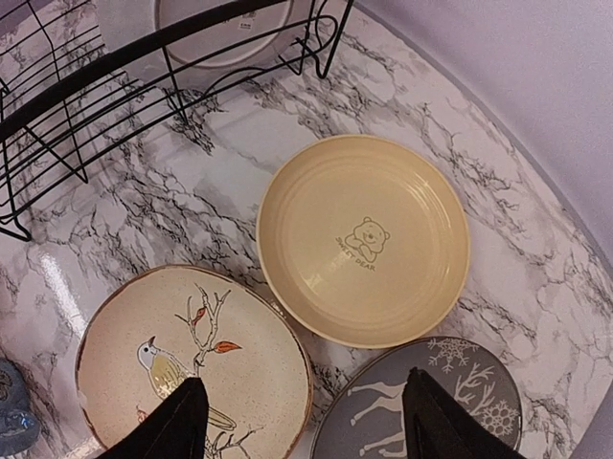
If the goal is to get the rack at (60, 112) farther from the photo's vertical midline, should I tap its right or left side? right
A person stands in front of the camera, facing it. Which of their hands, left or right, is farther from the rack at (60, 112)? left
